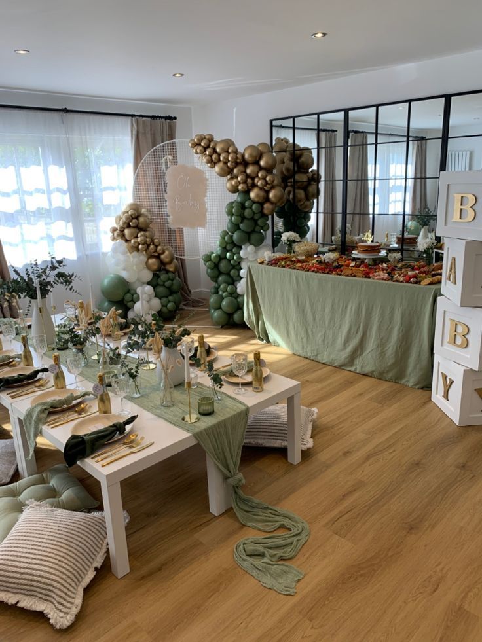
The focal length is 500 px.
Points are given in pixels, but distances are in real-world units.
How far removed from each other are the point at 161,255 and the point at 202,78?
1.87 metres

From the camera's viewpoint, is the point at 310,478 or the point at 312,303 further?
the point at 312,303

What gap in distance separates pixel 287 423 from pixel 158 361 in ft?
2.68

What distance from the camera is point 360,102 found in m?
4.60

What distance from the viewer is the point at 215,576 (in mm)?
2033

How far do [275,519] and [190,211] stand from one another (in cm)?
372

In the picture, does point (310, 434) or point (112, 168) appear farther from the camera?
point (112, 168)

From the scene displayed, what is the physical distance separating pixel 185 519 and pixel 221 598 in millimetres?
515

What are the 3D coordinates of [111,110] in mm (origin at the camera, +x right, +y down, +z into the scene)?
(-1483, -2405, 5711)

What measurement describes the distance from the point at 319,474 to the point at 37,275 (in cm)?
216

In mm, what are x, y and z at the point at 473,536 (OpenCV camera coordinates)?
(1021, 950, 2201)

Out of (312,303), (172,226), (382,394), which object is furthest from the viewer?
(172,226)

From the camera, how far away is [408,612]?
5.99 ft

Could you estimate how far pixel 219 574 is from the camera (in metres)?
2.04

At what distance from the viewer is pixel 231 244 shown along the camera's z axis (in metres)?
5.38

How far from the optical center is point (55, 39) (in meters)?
3.29

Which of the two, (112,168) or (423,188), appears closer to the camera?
(423,188)

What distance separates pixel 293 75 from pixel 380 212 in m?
1.48

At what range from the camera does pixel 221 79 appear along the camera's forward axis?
4.69 metres

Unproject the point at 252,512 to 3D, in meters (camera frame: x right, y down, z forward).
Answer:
(0.05, 0.91, 2.38)

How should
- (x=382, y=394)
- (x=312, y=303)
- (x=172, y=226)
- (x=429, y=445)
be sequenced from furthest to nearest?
1. (x=172, y=226)
2. (x=312, y=303)
3. (x=382, y=394)
4. (x=429, y=445)

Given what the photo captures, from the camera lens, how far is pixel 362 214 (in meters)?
4.75

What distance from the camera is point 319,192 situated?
5055mm
